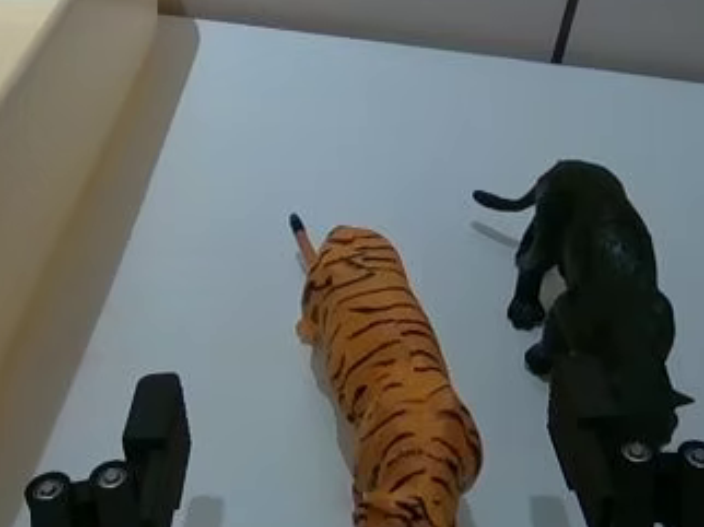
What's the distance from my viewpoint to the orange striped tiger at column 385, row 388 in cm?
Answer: 17.7
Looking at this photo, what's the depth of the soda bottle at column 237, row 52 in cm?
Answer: not visible
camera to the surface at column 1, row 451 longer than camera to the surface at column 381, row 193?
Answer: nope
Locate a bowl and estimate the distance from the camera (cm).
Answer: bowl not visible
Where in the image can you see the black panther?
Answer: column 604, row 283
